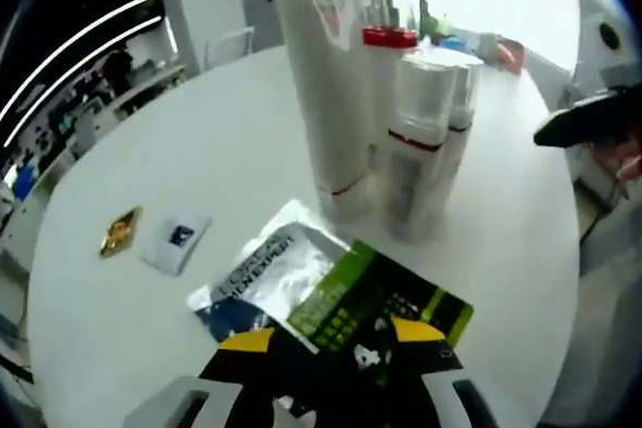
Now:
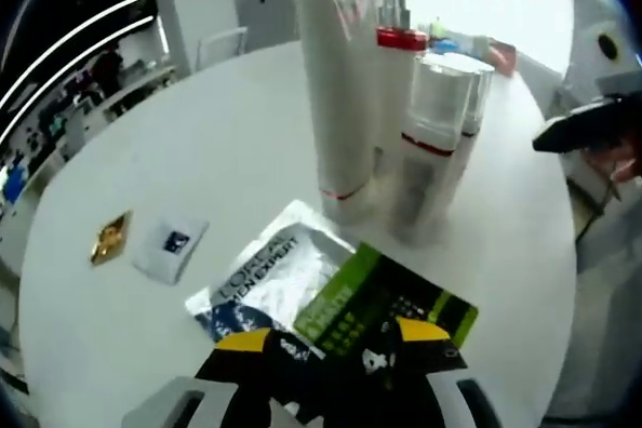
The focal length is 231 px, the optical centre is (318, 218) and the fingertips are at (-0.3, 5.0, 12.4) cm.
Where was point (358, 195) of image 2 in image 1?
[354, 189]
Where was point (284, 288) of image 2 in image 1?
[281, 284]
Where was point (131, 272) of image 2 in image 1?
[138, 265]
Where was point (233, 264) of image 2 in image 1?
[233, 261]
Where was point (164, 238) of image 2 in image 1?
[170, 231]
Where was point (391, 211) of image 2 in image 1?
[386, 206]
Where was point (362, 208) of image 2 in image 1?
[358, 204]
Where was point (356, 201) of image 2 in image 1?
[352, 196]
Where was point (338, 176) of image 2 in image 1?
[332, 174]
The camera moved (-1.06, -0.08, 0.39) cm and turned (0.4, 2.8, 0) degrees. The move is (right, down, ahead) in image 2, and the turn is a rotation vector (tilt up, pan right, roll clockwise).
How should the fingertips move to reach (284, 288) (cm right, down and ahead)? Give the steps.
Same point in image 1: (281, 284)
Lens distortion: small
Without the rotation = (281, 284) rotated by (-0.4, -2.8, 0) degrees = (269, 286)
Shift in x = 269 - 284 = -15 px
Pixels from centre = 269 - 318 = -49 px
Depth = (focal length * move right - pixels from centre * move ahead) / shift = (231 * (-1.06) - (-49) * 0.39) / (-15) = (-244.86 - (-19.11)) / (-15) = -225.75 / (-15) = 15.1 cm
Right of the camera = (x - centre x) * depth / focal length = (284 - 318) * 15.1 / 231 = -2.2 cm
Down from the camera = (y - centre y) * depth / focal length = (288 - 218) * 15.1 / 231 = 4.6 cm
From the fingertips = (right, down, depth) - fingertips = (-2.2, 4.6, 15.1) - (-0.3, 5.0, 12.4) = (-1.9, -0.4, 2.7) cm
If I closed now, would that point be between the fingertips? no
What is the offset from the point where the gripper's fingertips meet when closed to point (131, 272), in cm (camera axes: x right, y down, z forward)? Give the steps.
Same point in image 1: (138, 265)
Lens distortion: too large to triangulate
Estimated depth: about 15.6 cm
Right of the camera: about -17.4 cm
Down from the camera: about 5.0 cm
From the fingertips = (right, down, depth) - fingertips = (-17.4, 5.0, 15.6) - (-0.3, 5.0, 12.4) = (-17.1, 0.0, 3.2) cm
If I closed now, would that point be between the fingertips? no
